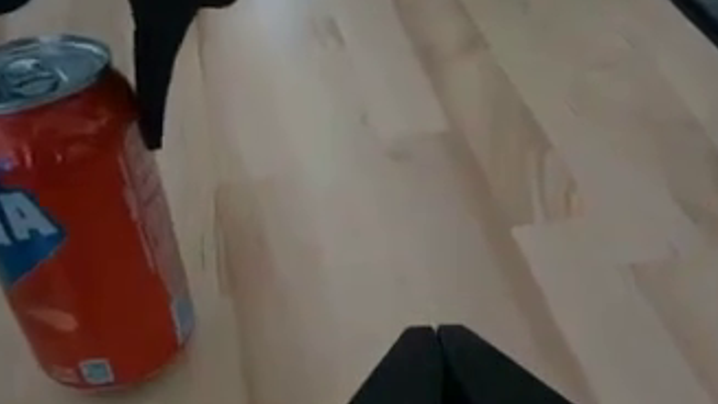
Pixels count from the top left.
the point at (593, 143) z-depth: 0.401 metres.
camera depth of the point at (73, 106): 0.217 metres.
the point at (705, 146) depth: 0.401 metres.
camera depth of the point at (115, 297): 0.250 metres.
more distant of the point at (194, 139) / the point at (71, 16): The point at (71, 16).
